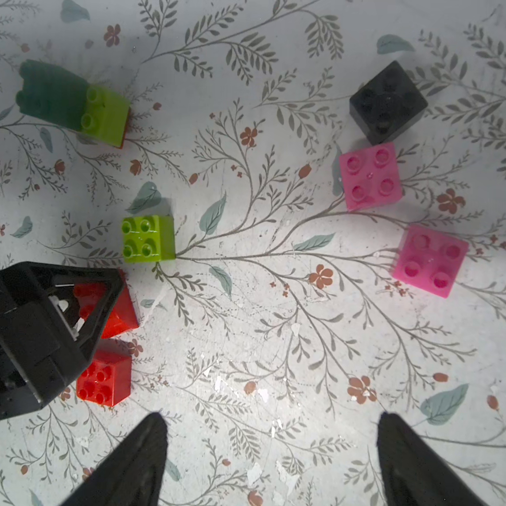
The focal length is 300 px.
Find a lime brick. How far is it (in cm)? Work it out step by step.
Position in the image: (148, 231)
Opposite edges: (123, 240), (174, 237)
Size in the image = √((174 - 123)² + (240 - 237)²) = 51 px
Real size ≈ 3.6 cm
Depth = focal length · real size / size in the image = 300 · 3.6 / 51 = 21.2 cm
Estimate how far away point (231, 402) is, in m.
0.225
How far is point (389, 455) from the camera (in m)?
0.087
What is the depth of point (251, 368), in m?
0.220
